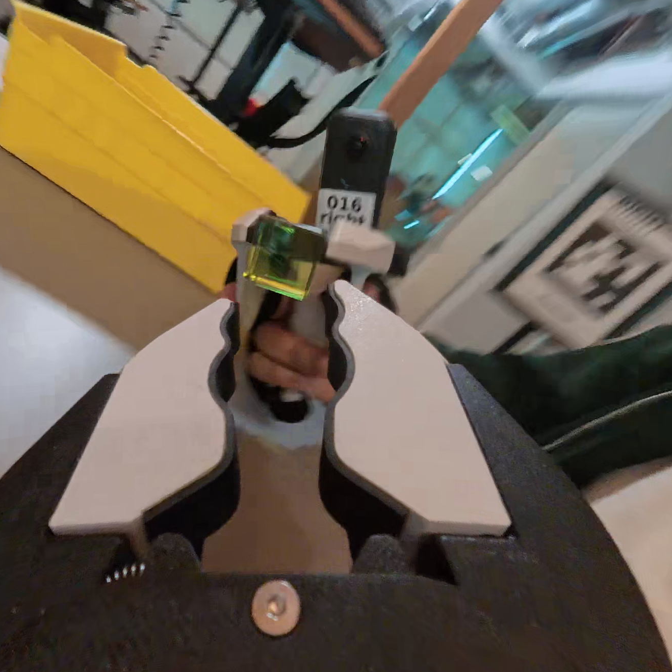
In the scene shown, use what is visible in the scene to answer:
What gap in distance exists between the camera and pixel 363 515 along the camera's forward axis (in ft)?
0.233

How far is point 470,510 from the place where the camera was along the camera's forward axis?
0.069 m

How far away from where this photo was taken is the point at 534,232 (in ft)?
9.929

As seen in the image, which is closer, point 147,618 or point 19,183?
point 147,618

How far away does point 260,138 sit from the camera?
2.014m

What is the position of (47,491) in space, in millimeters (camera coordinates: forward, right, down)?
(62, -48, 26)

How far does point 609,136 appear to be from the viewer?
3.106m

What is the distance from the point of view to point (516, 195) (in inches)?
139.54

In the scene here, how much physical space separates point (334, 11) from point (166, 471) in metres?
1.755

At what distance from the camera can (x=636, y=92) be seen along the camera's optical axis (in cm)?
296.4

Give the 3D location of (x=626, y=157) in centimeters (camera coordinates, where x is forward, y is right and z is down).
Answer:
(279.6, 176.4, -111.0)

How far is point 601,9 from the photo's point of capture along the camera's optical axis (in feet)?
9.594

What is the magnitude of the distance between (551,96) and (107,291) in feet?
14.836

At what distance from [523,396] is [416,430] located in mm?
377

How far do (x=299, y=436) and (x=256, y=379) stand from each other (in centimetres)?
7.4

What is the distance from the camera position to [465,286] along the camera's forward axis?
3.233 meters

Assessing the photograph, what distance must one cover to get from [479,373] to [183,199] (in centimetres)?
30.9

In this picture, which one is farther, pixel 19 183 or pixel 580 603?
pixel 19 183

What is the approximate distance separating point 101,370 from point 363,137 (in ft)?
0.705

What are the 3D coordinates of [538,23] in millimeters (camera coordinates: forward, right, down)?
(3472, 1574, -2493)
